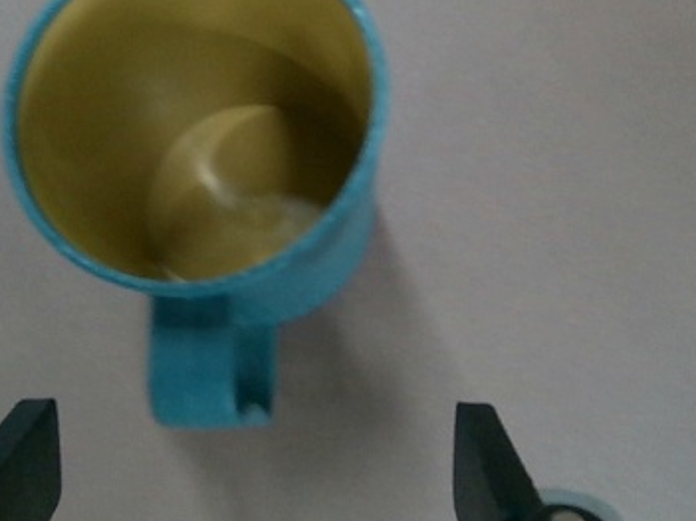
Is the cup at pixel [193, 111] positioned to the left or right of the gripper in this frame?
=> Left.
what correction lines the end effector up with the handle at pixel [211, 365]? horizontal and vertical
Round it.
=> Left by 1 centimetre, then up by 2 centimetres.
Along the gripper's pointing direction, would the cup lie beyond a 19 centimetres advance? Write 1 for yes and 0 for no.
=> 0
